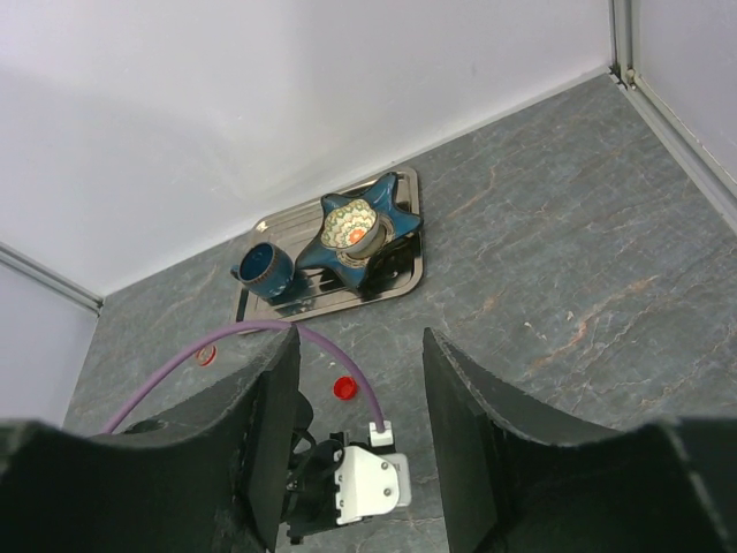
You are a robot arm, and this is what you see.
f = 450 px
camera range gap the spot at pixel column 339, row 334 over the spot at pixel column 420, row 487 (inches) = 6.6
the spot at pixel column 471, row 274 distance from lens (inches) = 23.8
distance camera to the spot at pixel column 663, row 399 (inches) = 16.8
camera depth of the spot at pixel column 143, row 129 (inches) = 29.4
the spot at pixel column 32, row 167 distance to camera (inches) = 31.0
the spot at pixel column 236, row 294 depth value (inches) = 32.1
